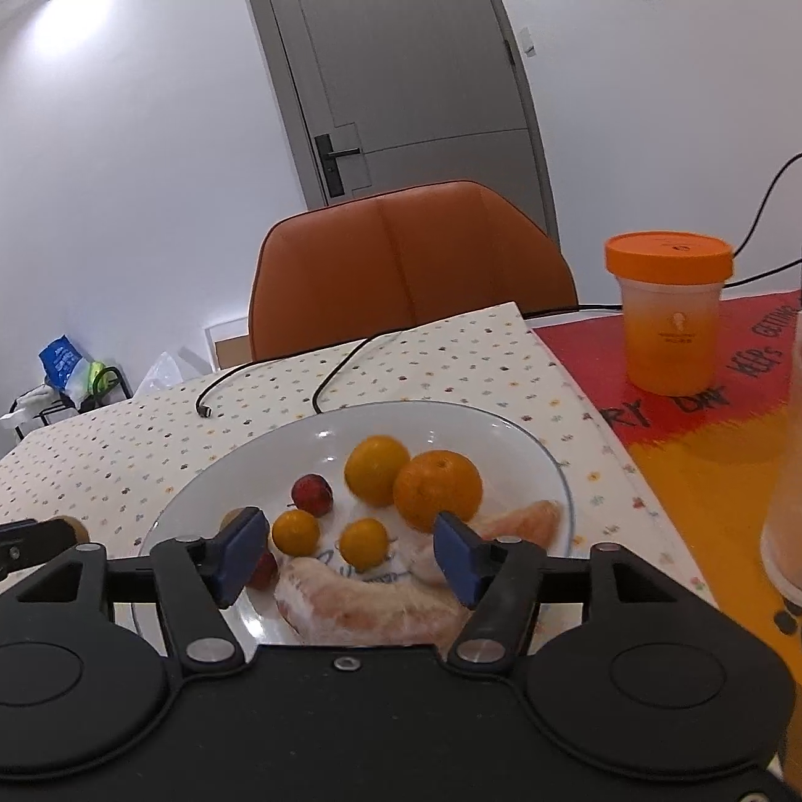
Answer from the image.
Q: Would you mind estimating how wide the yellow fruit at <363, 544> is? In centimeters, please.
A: about 2.4 cm
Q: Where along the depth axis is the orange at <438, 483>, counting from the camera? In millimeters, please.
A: about 209 mm
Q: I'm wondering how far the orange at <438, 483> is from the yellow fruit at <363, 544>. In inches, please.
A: about 1.8 in
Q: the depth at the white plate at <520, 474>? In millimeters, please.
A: about 210 mm
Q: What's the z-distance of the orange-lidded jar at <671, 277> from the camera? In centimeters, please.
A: about 23.3 cm
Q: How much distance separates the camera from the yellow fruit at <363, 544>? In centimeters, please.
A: about 20.8 cm
